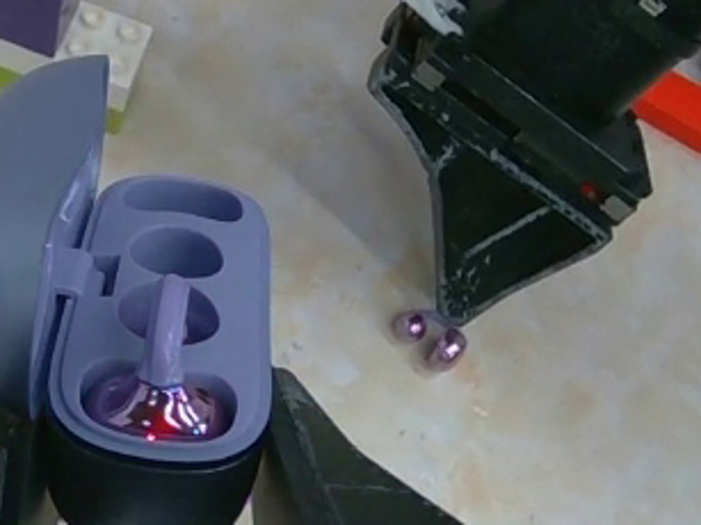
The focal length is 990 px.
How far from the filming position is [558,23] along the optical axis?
0.331m

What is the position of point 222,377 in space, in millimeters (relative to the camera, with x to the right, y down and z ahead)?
(-16, 14, 118)

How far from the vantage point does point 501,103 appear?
1.097 feet

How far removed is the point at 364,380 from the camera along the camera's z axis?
1.349ft

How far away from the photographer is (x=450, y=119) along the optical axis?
34.8 cm

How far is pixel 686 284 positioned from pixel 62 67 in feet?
1.312

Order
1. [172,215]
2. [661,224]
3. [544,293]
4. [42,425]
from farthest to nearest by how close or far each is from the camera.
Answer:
1. [661,224]
2. [544,293]
3. [172,215]
4. [42,425]

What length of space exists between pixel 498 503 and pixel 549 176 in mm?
137

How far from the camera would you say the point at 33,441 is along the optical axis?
0.360ft

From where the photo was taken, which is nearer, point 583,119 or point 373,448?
point 583,119

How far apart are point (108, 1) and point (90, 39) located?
0.211ft

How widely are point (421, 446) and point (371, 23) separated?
20.2 cm

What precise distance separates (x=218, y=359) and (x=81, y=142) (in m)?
0.032

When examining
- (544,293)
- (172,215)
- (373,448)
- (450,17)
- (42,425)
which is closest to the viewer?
(42,425)

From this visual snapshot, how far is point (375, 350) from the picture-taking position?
41.8 centimetres

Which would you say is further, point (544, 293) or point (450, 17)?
point (544, 293)

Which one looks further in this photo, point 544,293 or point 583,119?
point 544,293

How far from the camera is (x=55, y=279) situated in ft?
0.381

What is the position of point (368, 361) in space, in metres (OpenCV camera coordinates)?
(0.006, 0.041, 0.415)

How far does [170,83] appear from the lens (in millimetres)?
434

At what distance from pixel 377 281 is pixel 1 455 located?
1.100 ft

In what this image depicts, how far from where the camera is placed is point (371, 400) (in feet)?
1.341

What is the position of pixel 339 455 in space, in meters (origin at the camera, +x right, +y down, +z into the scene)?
(-0.002, 0.021, 0.108)
